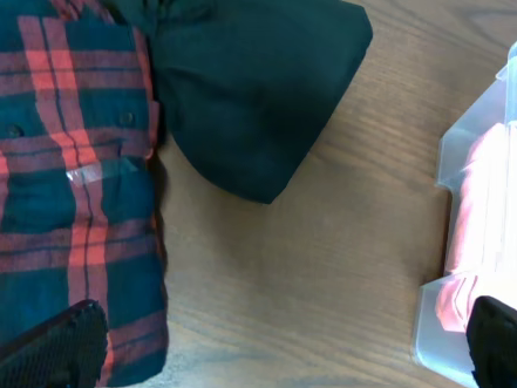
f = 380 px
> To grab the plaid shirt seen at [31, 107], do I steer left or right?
The answer is left.
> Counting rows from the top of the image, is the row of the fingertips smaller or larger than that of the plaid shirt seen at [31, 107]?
The row number is larger for the fingertips.
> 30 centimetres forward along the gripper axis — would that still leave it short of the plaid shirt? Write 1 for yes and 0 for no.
0
